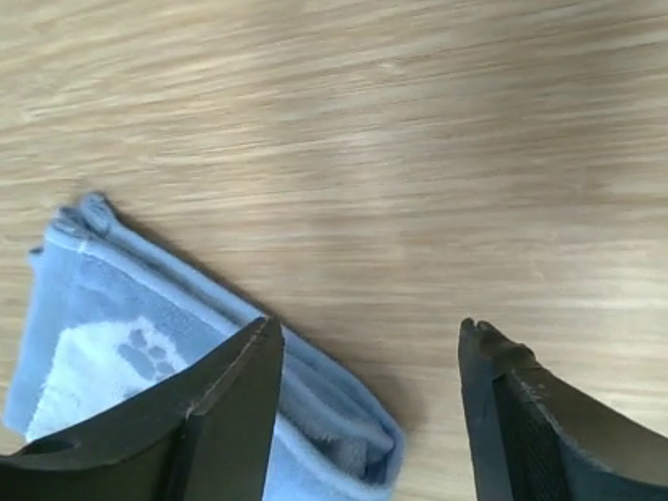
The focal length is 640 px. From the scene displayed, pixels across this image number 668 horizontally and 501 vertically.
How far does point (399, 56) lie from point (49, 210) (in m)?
0.173

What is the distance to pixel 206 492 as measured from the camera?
9.1 centimetres

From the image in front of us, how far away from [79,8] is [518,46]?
149mm

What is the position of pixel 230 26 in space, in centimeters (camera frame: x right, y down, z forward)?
(-3.1, -6.8, 19.5)

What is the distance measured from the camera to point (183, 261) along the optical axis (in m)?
0.248

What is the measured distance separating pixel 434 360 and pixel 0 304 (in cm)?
22.7

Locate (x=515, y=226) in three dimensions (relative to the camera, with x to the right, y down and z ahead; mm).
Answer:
(52, -7, 179)

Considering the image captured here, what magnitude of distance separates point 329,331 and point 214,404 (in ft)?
0.447

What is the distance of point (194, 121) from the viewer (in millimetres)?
218

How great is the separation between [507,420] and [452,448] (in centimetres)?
13.0

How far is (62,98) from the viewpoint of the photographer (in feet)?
0.795

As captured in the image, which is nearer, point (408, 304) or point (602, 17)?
point (602, 17)

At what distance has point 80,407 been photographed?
29.3 cm

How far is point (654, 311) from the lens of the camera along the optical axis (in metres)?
0.169

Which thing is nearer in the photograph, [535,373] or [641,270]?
[535,373]

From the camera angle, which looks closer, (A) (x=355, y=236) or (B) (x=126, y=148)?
(A) (x=355, y=236)

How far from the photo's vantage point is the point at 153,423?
0.084 metres

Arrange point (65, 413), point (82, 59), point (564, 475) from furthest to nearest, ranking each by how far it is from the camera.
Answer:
1. point (65, 413)
2. point (82, 59)
3. point (564, 475)

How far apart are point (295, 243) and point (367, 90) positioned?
6.1 centimetres

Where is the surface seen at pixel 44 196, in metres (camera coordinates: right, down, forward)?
(-0.119, -0.023, 0.271)

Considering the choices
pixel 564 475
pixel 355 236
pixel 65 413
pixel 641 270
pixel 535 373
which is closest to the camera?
pixel 564 475

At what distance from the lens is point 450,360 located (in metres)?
0.209

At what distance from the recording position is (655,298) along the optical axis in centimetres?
16.7
